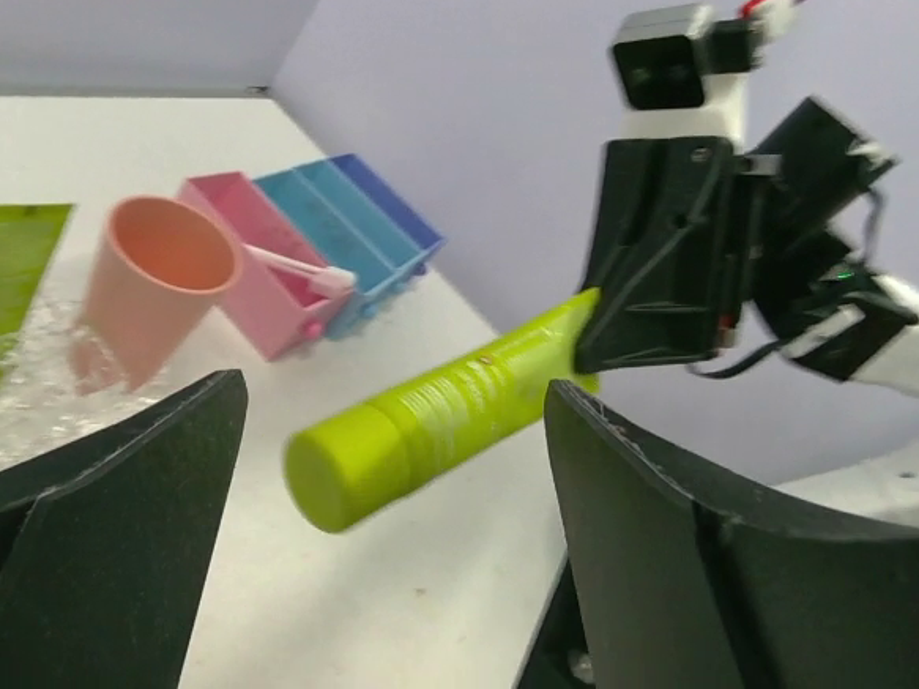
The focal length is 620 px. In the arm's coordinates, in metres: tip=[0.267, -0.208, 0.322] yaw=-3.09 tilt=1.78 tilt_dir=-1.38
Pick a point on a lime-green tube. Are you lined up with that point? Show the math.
Lime-green tube: pixel (369, 456)
Going straight down, the gripper lands at: (351, 433)
Gap right in the picture ≈ 0.006 m
Gap up in the picture ≈ -0.003 m
Picture right, in the arm's axes = (cos(yaw), sin(yaw)) = (cos(-3.09), sin(-3.09)) = (-0.999, -0.052)
Picture up, in the arm's axes = (-sin(yaw), cos(yaw)) = (0.052, -0.999)
Move = gap right * picture right + gap up * picture up = 0.006 * (-0.999, -0.052) + (-0.003) * (0.052, -0.999) = (-0.006, 0.003) m
Goal = tip + move = (0.267, -0.208) + (-0.006, 0.003) = (0.261, -0.205) m
Length of the move = sqrt((-0.006)^2 + 0.003^2) = 0.007 m
Lined up (within 0.02 m)? 0.007 < 0.02, so yes
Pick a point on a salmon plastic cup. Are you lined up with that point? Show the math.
Salmon plastic cup: pixel (169, 262)
Going straight down, the gripper lands at: (351, 433)
Gap right in the picture ≈ -0.071 m
Gap up in the picture ≈ 0.272 m
Picture right, in the arm's axes = (cos(yaw), sin(yaw)) = (cos(-3.09), sin(-3.09)) = (-0.999, -0.052)
Picture up, in the arm's axes = (-sin(yaw), cos(yaw)) = (0.052, -0.999)
Move = gap right * picture right + gap up * picture up = -0.071 * (-0.999, -0.052) + 0.272 * (0.052, -0.999) = (0.085, -0.268) m
Goal = tip + move = (0.267, -0.208) + (0.085, -0.268) = (0.352, -0.476) m
Length of the move = sqrt(0.085^2 + (-0.268)^2) = 0.281 m
Lined up (within 0.02 m)? 0.281 >= 0.02, so no
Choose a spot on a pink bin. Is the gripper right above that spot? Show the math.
Pink bin: pixel (275, 309)
Going straight down, the gripper lands at: (351, 433)
Gap right in the picture ≈ 0.021 m (measured parallel to the ground, though from here the point appears left of the landing spot)
Gap up in the picture ≈ 0.328 m
Picture right, in the arm's axes = (cos(yaw), sin(yaw)) = (cos(-3.09), sin(-3.09)) = (-0.999, -0.052)
Picture up, in the arm's axes = (-sin(yaw), cos(yaw)) = (0.052, -0.999)
Move = gap right * picture right + gap up * picture up = 0.021 * (-0.999, -0.052) + 0.328 * (0.052, -0.999) = (-0.004, -0.329) m
Goal = tip + move = (0.267, -0.208) + (-0.004, -0.329) = (0.263, -0.537) m
Length of the move = sqrt((-0.004)^2 + (-0.329)^2) = 0.329 m
Lined up (within 0.02 m)? 0.329 >= 0.02, so no
